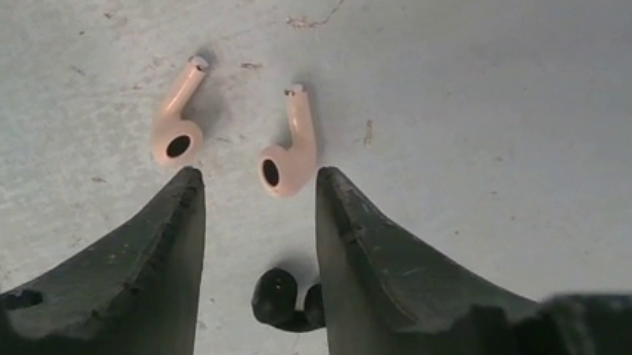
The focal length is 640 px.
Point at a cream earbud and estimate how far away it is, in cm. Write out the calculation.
Location: (173, 132)
Opposite edges: (174, 164), (181, 73)
Span in pixels = √((181 − 174)² + (164 − 73)²) = 91 px
Real span ≈ 2.5 cm
Distance from the camera = focal length × real span ÷ span in pixels = 640 × 2.5 ÷ 91 = 17.6 cm
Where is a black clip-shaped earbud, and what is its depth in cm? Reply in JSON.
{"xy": [274, 302], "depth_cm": 19.2}
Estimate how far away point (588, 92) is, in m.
0.164
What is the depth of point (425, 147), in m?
0.177
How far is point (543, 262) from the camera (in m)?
0.184
